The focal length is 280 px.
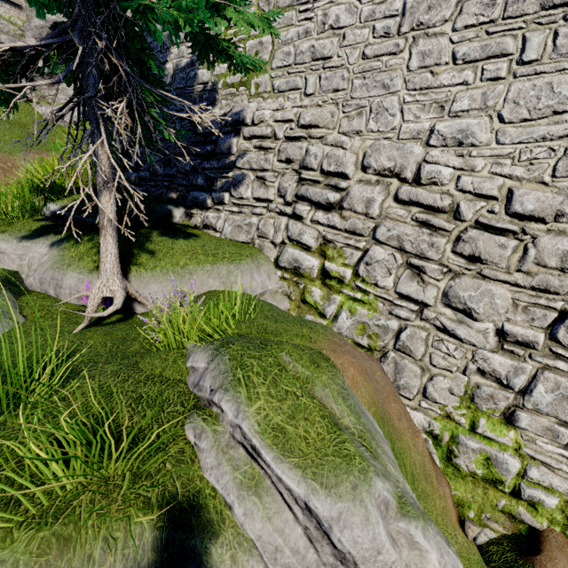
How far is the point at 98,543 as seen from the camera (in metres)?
1.49

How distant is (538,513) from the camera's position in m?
3.95

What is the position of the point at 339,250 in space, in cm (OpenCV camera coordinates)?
(102, -61, 521)

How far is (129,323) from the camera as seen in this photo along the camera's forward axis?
4.48m

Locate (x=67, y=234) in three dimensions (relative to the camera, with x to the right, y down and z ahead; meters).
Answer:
(-4.35, -0.99, 5.70)

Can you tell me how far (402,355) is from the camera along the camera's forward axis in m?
4.73

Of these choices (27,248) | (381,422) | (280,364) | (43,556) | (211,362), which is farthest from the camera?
(27,248)

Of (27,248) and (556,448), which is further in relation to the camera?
(27,248)

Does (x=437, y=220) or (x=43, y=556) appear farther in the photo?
(x=437, y=220)

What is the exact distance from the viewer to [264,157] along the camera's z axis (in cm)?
607

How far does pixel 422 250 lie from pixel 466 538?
3971 millimetres

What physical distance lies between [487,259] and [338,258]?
7.32ft

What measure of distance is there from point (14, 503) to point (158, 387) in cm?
110

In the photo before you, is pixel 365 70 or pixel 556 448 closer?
pixel 556 448

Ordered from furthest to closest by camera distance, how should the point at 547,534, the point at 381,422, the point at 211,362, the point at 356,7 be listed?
the point at 356,7 > the point at 547,534 > the point at 381,422 > the point at 211,362

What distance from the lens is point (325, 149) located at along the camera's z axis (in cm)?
540

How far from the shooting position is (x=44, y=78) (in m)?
13.2

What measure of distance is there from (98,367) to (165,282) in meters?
2.23

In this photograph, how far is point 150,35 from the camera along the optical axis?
3.59m

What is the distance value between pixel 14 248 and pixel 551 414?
30.5 ft

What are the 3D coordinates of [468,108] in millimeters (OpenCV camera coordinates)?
(2829, -2693, 4363)

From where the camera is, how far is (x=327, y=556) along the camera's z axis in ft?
5.80

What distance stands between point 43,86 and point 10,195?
38.1 feet
